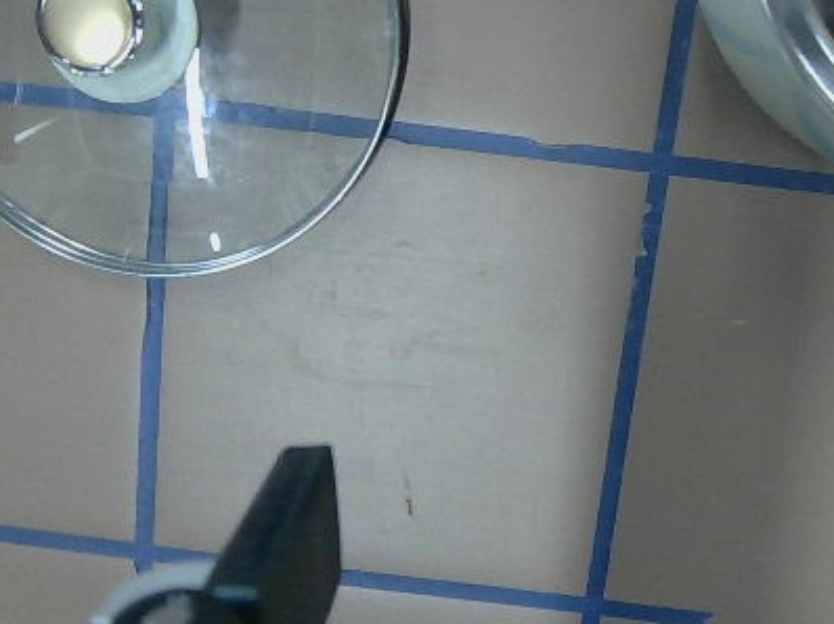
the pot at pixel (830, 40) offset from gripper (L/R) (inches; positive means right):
2.9
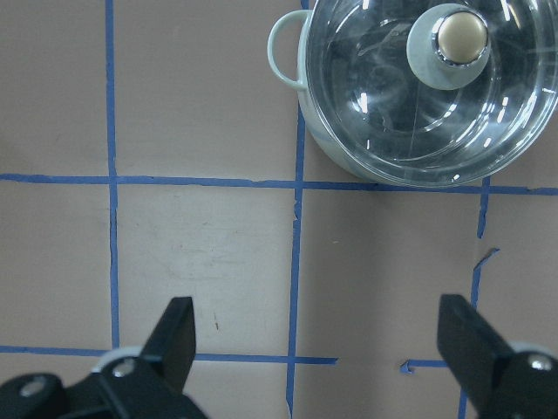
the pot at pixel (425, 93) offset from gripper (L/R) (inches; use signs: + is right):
5.2
